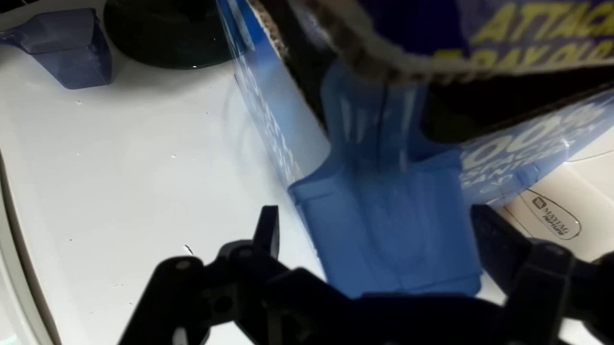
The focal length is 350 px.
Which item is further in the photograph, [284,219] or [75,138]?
[75,138]

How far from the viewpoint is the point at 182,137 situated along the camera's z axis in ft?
1.337

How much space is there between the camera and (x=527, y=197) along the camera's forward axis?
352 millimetres

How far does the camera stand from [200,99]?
43.1 cm

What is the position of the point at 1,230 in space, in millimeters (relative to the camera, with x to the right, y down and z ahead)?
(-312, 56, 356)

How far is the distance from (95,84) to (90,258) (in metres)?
0.218

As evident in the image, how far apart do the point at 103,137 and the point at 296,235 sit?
9.93 inches

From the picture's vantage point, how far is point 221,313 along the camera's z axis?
0.378 feet

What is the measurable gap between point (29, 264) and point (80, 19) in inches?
10.63

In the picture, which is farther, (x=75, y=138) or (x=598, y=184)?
(x=75, y=138)

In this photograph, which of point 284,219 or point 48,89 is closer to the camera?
point 284,219

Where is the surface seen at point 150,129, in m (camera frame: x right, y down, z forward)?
(-0.186, -0.053, 0.412)

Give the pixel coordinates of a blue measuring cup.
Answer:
[398,235]

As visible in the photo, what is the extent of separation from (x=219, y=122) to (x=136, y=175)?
109 mm

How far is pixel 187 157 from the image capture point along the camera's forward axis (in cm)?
39.6

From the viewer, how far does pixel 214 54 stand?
0.452m

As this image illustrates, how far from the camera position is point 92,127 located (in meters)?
0.411

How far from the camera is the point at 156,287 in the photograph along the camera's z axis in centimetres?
9.8
